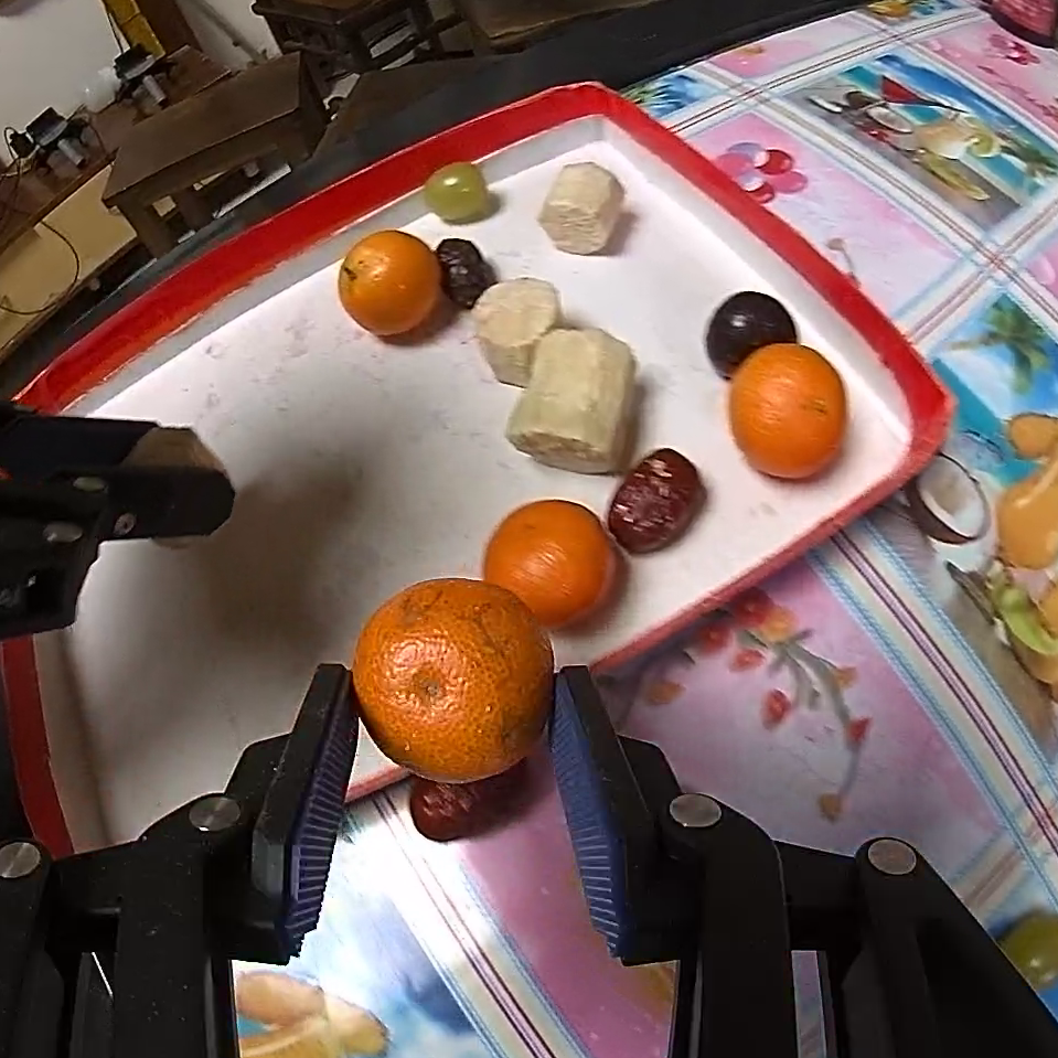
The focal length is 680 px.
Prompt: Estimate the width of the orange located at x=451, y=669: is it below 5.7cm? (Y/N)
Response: Y

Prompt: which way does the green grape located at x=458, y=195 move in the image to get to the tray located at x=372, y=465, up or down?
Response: down

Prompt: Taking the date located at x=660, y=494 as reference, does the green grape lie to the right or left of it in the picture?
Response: left

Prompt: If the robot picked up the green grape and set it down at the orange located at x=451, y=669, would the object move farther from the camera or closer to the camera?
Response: closer

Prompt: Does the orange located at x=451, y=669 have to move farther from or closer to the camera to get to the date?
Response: farther

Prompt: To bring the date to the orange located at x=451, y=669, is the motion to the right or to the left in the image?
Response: left

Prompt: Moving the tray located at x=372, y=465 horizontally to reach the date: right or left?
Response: right

